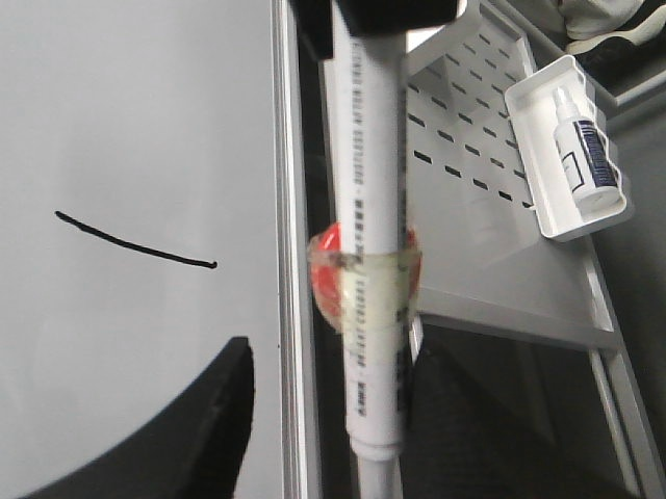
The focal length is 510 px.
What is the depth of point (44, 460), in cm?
17.9
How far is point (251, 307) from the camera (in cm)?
25.5
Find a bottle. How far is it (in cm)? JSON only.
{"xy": [580, 152], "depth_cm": 50.6}
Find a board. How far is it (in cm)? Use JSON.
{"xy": [136, 125], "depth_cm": 25.2}
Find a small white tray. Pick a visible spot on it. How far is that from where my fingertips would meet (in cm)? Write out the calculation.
Where the fingertips would meet: pixel (331, 374), depth ≈ 11.6 cm
Small white tray: pixel (589, 220), depth ≈ 51.0 cm
Ahead = object depth - fingertip depth = 51.0 - 11.6 = 39.4 cm
Right of the fingertips ≈ 25.3 cm
Down from the fingertips ≈ -4.1 cm
Straight-line distance = √(ahead² + right² + down²) = √(39.4² + 25.3² + (-4.1)²) = 47.0 cm
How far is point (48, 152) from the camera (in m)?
0.219
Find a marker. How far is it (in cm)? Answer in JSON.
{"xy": [369, 260], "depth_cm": 9.7}
